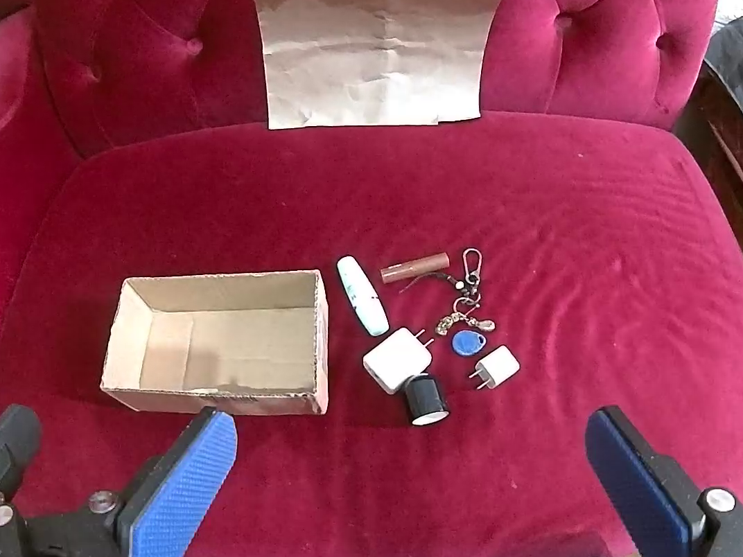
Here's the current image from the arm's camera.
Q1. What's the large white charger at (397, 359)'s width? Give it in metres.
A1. 0.056 m

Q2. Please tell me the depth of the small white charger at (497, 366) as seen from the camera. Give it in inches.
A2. 15.2 in

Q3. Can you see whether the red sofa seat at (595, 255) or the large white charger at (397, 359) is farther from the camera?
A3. The red sofa seat

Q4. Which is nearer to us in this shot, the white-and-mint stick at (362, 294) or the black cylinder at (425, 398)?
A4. The black cylinder

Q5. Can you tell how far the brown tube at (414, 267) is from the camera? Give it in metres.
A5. 0.446 m

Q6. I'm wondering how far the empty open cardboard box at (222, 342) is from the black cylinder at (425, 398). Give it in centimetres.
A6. 21.5 cm

